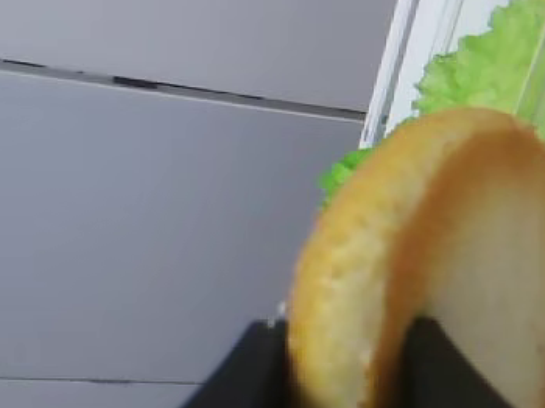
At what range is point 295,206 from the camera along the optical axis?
903 millimetres

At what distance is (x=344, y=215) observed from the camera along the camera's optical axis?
4.31 inches

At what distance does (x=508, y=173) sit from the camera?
13.1 centimetres

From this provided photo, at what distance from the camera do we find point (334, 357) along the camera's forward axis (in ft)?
0.330

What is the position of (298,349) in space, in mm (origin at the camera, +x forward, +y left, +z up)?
(104, -4, -20)

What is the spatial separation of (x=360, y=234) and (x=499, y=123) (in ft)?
0.130

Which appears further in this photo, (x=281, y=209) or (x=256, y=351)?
(x=281, y=209)

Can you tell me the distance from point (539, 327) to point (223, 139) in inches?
28.38

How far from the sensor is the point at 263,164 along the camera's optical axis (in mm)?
875

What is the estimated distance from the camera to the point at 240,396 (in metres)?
0.092

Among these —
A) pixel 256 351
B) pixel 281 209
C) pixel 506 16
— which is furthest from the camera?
pixel 281 209

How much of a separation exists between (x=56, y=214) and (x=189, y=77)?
0.711ft

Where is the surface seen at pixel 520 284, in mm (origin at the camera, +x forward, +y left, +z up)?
(142, -47, -15)

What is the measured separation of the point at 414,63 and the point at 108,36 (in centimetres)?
50.6

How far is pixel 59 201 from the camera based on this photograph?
869 mm

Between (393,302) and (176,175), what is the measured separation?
30.56 inches

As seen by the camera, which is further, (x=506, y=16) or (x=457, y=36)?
(x=457, y=36)

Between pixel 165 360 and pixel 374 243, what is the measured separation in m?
0.915

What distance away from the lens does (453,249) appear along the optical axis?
0.391 ft

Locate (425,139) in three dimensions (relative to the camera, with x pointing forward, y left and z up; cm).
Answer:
(11.9, -2.4, 1.0)

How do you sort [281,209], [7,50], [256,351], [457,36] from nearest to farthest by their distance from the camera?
1. [256,351]
2. [457,36]
3. [7,50]
4. [281,209]

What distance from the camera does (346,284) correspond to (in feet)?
0.338

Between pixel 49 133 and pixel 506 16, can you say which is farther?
pixel 49 133
